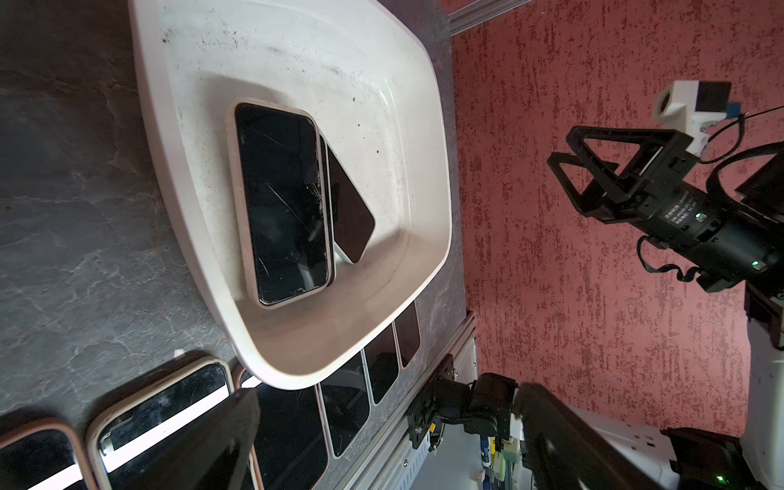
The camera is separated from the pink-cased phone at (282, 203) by 23.2cm.
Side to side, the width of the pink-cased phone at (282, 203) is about 8.4cm.
